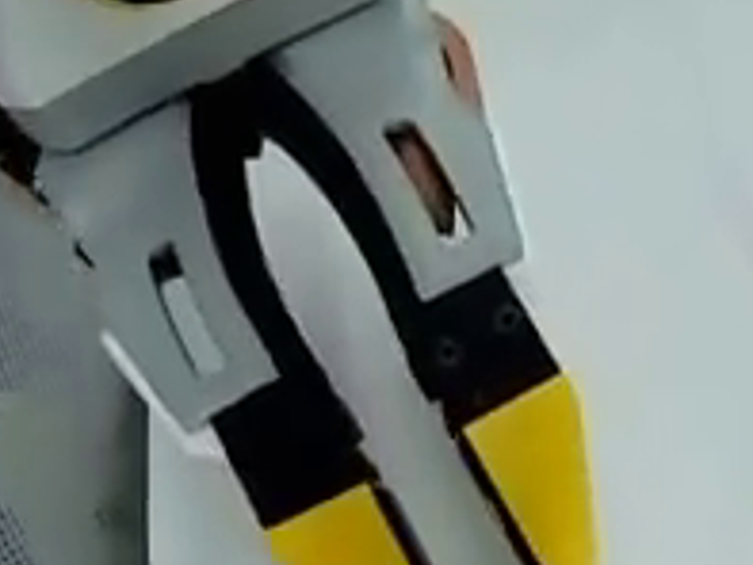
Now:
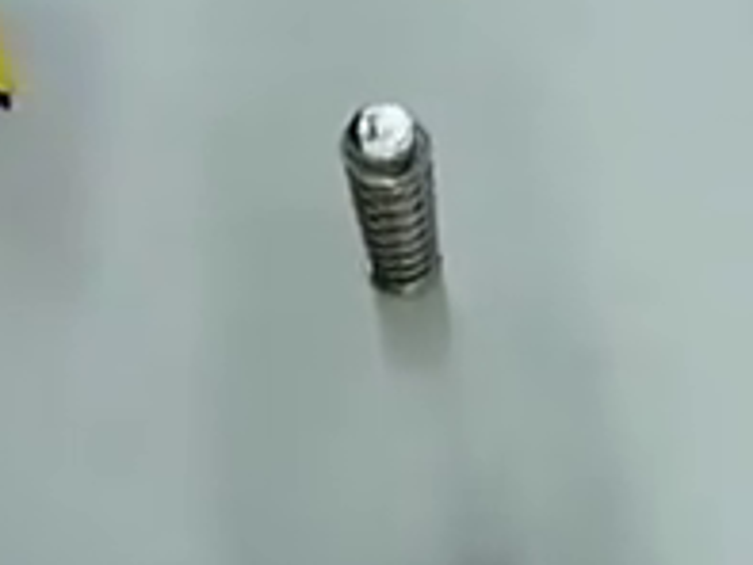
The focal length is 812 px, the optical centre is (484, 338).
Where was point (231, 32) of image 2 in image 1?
[612, 229]
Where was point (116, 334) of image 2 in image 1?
[609, 431]
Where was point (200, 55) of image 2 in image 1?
[596, 246]
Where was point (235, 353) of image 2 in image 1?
[702, 430]
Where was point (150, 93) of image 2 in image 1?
[569, 273]
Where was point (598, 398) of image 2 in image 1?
out of view
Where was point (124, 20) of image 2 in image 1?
[520, 225]
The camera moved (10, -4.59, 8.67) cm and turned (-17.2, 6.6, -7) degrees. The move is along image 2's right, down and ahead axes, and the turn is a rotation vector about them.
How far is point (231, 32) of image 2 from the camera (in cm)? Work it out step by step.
Match in image 1: (612, 229)
Lens distortion: too large to triangulate
Estimated depth ≈ 21.5 cm
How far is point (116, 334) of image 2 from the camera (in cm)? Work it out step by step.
Match in image 1: (609, 431)
Lens distortion: too large to triangulate
Estimated depth ≈ 18.1 cm
